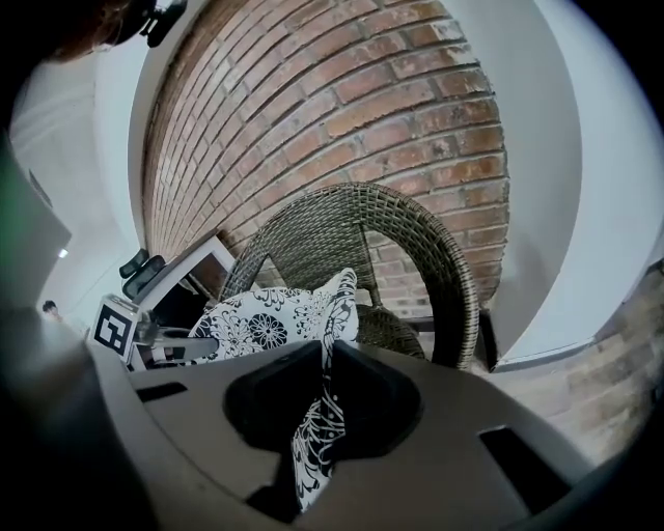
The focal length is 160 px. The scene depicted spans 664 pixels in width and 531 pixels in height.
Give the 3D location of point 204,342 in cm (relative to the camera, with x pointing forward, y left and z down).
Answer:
(19.1, 19.7, 12.4)

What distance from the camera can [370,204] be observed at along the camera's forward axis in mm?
269

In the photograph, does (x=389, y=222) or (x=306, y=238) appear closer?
(x=389, y=222)

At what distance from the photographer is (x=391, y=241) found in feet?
1.366

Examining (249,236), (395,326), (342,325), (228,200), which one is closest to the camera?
(342,325)

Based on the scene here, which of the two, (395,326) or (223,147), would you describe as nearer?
(395,326)

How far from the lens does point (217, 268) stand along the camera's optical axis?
69.7cm

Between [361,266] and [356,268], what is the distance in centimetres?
1.5

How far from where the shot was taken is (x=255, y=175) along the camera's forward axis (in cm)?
41.3

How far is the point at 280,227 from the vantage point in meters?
0.414

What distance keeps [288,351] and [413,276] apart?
479 millimetres

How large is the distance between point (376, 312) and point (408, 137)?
0.404m

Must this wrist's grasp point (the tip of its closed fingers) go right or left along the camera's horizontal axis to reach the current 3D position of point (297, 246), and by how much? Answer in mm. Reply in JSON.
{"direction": "left", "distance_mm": 84}

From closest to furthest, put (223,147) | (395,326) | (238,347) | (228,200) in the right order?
(238,347) → (395,326) → (223,147) → (228,200)

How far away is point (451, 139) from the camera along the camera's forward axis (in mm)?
215

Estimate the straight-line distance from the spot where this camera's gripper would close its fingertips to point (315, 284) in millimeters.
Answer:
344

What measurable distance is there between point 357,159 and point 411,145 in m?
0.119

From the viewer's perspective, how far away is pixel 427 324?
56.2 cm

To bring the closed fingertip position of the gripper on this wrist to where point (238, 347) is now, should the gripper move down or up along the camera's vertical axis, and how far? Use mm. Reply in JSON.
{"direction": "down", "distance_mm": 98}

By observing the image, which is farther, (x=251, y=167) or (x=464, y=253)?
(x=251, y=167)

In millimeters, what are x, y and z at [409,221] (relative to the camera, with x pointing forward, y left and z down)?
(208, -113, -61)

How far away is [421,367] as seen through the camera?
0.206 ft

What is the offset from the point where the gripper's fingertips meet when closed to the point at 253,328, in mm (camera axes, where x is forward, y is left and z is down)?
(134, 125, 57)

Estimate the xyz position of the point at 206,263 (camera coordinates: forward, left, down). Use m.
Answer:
(0.709, 0.661, 0.002)

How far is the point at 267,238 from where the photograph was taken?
424 mm

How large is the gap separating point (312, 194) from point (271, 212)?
7.88 inches

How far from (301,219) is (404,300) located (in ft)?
1.507
